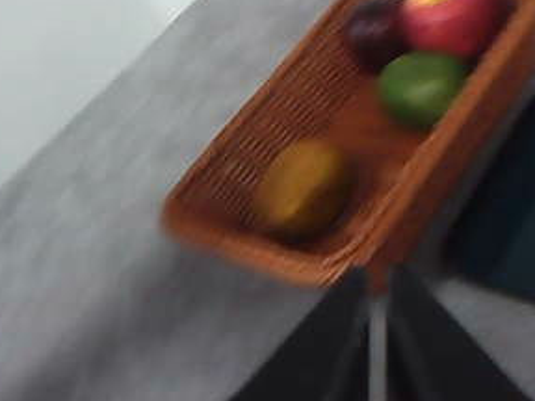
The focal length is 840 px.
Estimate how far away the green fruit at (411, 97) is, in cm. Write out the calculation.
Physical span ≈ 5.4 cm
Edges: (399, 122), (434, 52)
Span in pixels = sqrt((434 - 399)^2 + (122 - 52)^2) = 78 px
Depth = focal length * physical span / span in pixels = 840 * 5.4 / 78 = 58.2 cm
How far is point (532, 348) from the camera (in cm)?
43.9
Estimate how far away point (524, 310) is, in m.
0.458
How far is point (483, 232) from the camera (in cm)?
50.8
